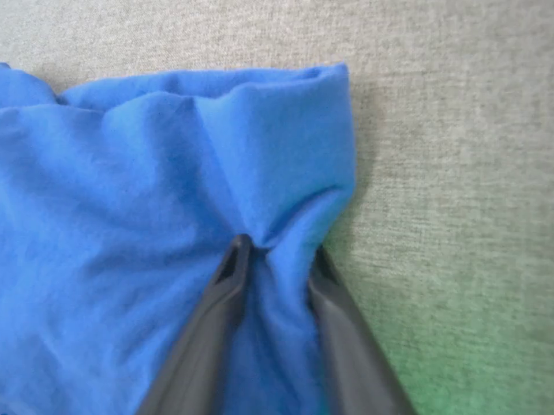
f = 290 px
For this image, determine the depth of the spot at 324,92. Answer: 7.8 cm
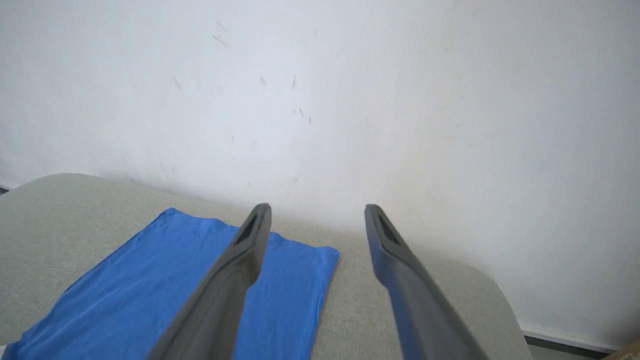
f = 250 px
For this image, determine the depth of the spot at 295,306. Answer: 35.6 cm
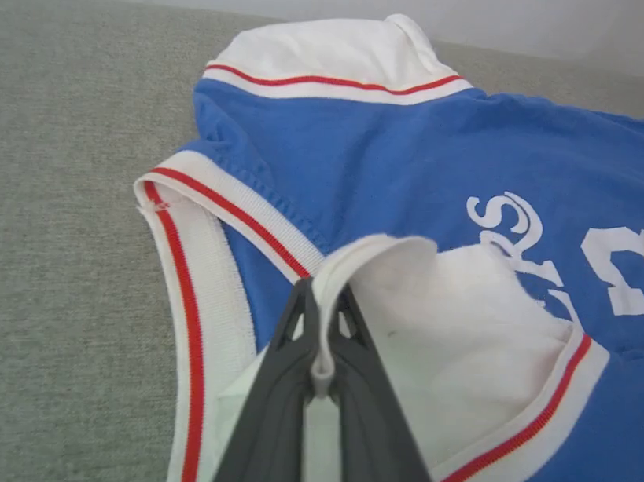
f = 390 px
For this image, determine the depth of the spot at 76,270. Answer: 14.9 cm
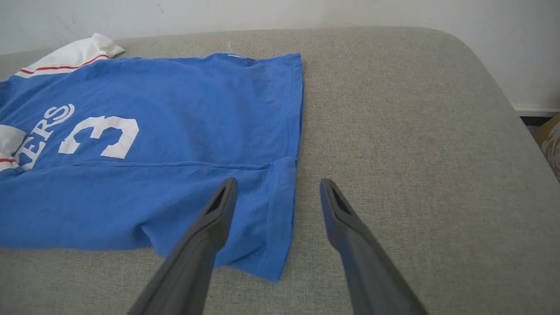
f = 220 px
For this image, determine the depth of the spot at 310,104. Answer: 24.3 cm
